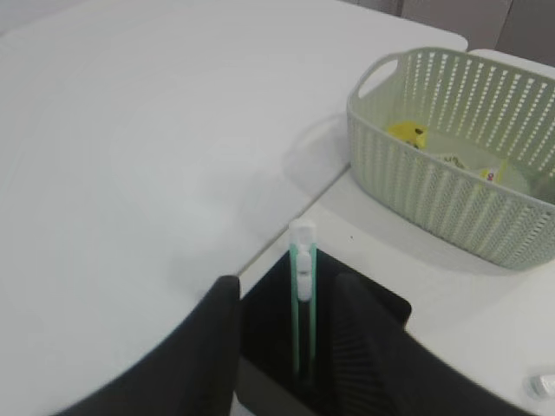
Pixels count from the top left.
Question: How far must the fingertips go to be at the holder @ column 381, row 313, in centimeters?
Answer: 3cm.

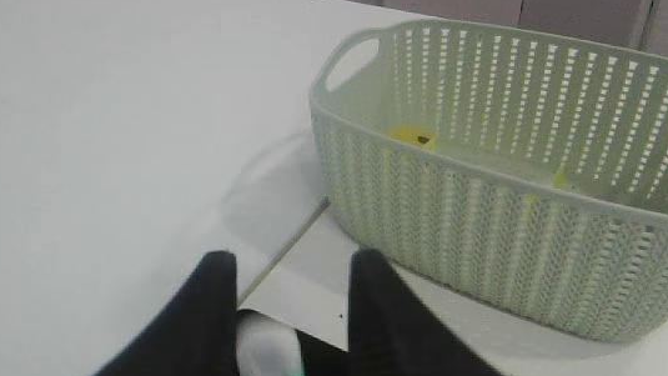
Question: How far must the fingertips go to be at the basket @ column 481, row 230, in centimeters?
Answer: 19cm.

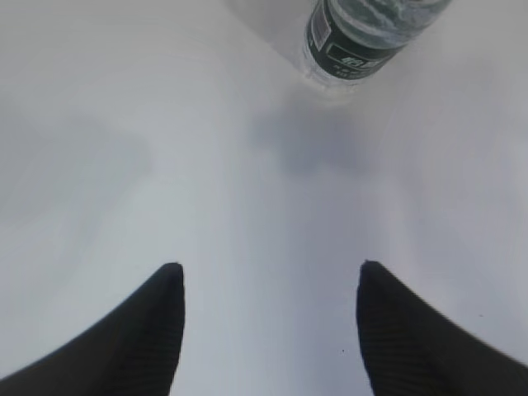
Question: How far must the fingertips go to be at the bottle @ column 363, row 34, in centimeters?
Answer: 14cm.

